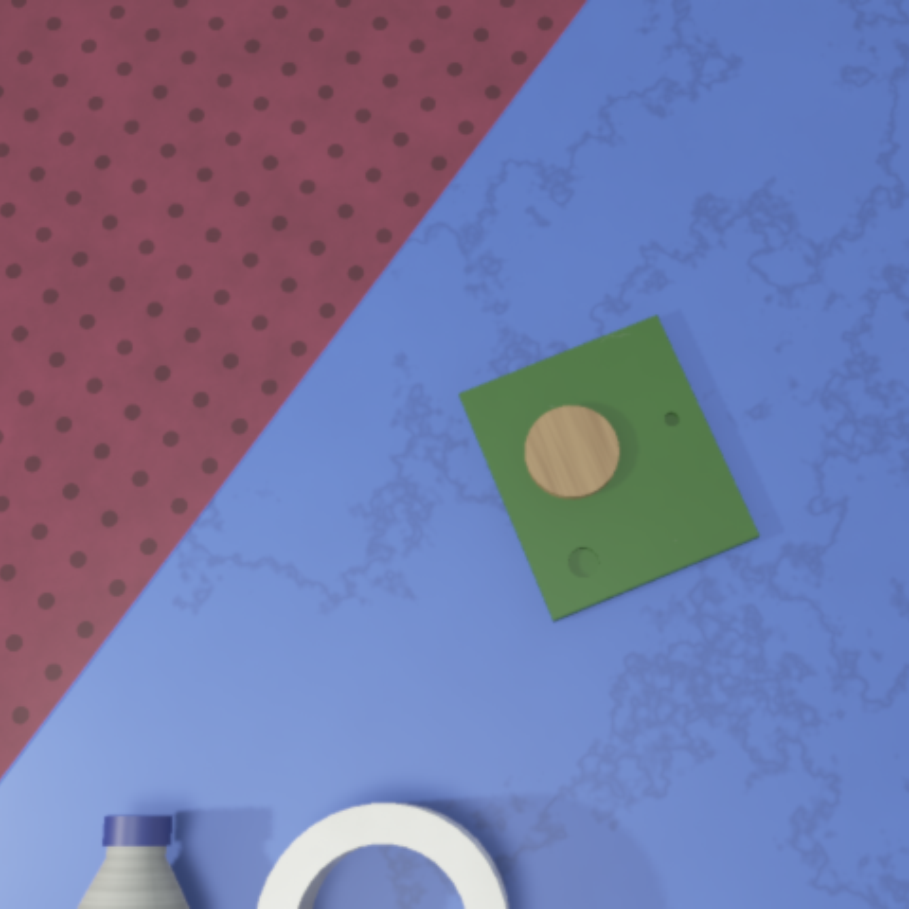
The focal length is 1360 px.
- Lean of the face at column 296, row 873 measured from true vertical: 90 deg
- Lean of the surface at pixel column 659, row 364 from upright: 90 deg
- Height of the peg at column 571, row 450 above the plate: 0.7 centimeters
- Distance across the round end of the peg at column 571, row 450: 4.6 centimeters
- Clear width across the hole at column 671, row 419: 0.7 centimeters
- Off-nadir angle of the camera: 15 deg
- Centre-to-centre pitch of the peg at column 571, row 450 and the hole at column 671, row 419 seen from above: 5.3 centimeters
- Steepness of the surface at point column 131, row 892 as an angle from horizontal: 30 deg
